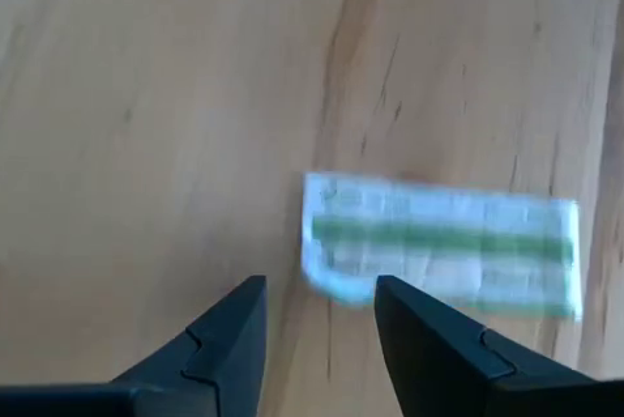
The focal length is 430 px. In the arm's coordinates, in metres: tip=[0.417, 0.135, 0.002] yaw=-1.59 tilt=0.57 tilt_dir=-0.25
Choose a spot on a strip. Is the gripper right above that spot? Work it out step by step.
Strip: pixel (440, 246)
Where the gripper would land: (321, 293)
Gap right in the image ≈ 0.036 m
Gap up in the image ≈ 0.015 m
Image right, in the arm's axes = (cos(yaw), sin(yaw)) = (cos(-1.59), sin(-1.59)) = (-0.019, -1.000)
Image up, in the arm's axes = (-sin(yaw), cos(yaw)) = (1.000, -0.019)
Move = gap right · image right + gap up · image up = 0.036 · (-0.019, -1.000) + 0.015 · (1.000, -0.019) = (0.014, -0.036) m
Target = tip + move = (0.417, 0.135) + (0.014, -0.036) = (0.431, 0.099) m
Length of the move = √(0.014² + (-0.036)²) = 0.039 m
Lined up (within 0.02 m)? 0.039 ≥ 0.02, so no
